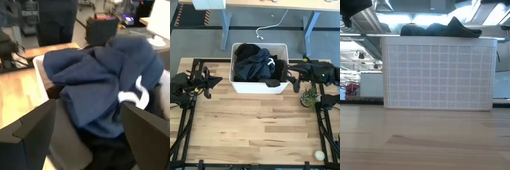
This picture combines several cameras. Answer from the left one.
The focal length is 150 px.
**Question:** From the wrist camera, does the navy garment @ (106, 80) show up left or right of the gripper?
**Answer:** right

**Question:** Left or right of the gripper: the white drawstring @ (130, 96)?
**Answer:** right

